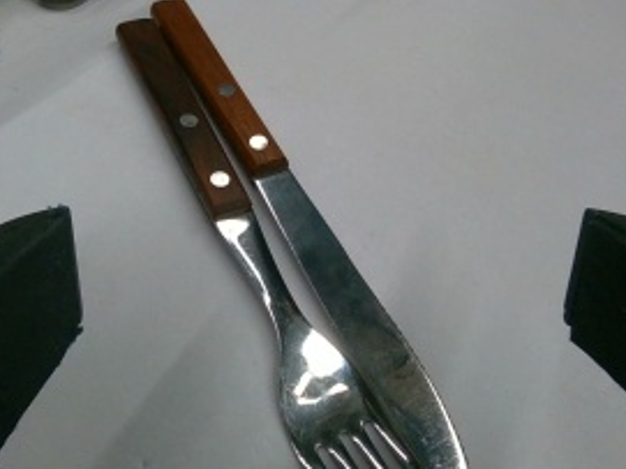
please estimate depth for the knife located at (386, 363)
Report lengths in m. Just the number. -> 0.125
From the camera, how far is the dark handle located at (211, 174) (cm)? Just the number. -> 15.1
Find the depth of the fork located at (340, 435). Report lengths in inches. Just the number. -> 4.5
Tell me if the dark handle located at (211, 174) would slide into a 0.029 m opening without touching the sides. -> Yes
